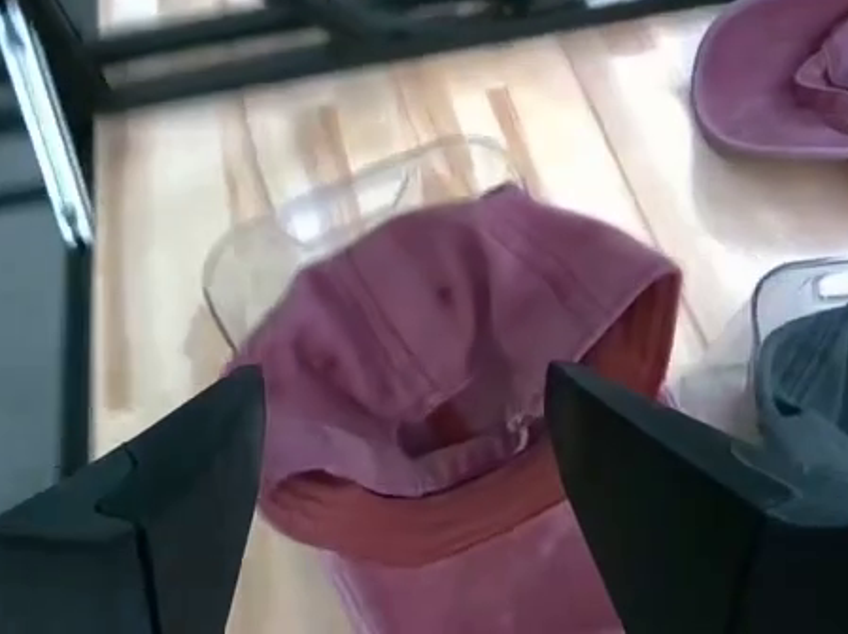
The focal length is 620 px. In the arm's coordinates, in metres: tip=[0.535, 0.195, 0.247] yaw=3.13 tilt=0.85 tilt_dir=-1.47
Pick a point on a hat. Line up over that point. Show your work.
Hat: at (495, 285)
Going straight down, the gripper lands at: (433, 529)
Offset right in the image ≈ 0.031 m
Offset up in the image ≈ 0.087 m
Image right, in the arm's axes = (cos(yaw), sin(yaw)) = (cos(3.13), sin(3.13)) = (-1.000, 0.012)
Image up, in the arm's axes = (-sin(yaw), cos(yaw)) = (-0.012, -1.000)
Move = offset right × image right + offset up × image up = 0.031 × (-1.000, 0.012) + 0.087 × (-0.012, -1.000) = (-0.032, -0.087) m
New position = tip + move = (0.535, 0.195) + (-0.032, -0.087) = (0.503, 0.108) m
Distance to move = √((-0.032)² + (-0.087)²) = 0.093 m
Already lined up (within 0.02 m)? 0.093 ≥ 0.02, so no
